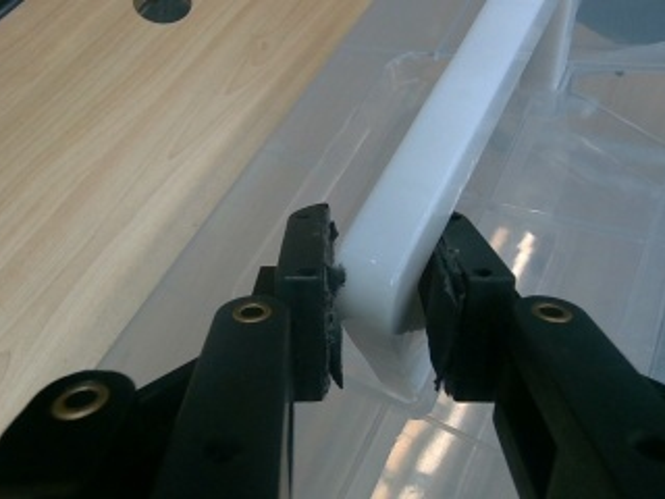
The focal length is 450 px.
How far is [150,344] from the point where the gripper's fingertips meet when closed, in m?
0.249

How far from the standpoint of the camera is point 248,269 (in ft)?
1.105

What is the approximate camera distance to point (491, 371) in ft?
0.275

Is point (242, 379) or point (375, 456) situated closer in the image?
point (242, 379)

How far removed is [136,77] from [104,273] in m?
0.167

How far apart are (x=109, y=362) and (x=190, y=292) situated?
0.069 meters

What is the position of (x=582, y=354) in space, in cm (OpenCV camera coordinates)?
(3.6, 1.5, 6.5)

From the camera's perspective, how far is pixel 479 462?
31.8 cm

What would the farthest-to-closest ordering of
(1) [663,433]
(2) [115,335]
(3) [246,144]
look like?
1. (3) [246,144]
2. (2) [115,335]
3. (1) [663,433]

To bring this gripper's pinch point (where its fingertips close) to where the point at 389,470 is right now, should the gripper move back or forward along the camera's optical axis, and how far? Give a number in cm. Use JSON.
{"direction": "forward", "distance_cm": 19.6}

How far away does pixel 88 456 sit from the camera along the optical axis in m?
0.051

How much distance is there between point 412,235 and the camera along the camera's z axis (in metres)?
0.094

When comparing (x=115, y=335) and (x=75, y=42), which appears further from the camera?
(x=75, y=42)

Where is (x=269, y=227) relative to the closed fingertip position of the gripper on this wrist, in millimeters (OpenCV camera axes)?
(-61, -19, 238)

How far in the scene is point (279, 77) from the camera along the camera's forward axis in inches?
15.55

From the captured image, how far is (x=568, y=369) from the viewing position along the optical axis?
0.203ft

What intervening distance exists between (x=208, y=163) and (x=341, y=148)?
0.360ft

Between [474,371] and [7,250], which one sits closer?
[474,371]

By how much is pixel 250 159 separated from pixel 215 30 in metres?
0.132

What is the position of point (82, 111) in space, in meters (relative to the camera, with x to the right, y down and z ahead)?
(-0.197, -0.109, 0.357)

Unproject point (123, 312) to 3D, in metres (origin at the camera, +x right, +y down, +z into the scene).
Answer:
(-0.144, 0.044, 0.314)

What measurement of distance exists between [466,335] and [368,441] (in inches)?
10.16

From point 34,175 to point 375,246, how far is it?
336 millimetres

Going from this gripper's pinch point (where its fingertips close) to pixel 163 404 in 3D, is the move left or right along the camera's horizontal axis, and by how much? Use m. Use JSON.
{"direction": "left", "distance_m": 0.036}

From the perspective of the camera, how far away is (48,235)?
0.322 meters

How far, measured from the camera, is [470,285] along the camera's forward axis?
3.11 inches

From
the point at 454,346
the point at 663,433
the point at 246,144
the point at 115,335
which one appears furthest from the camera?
the point at 246,144
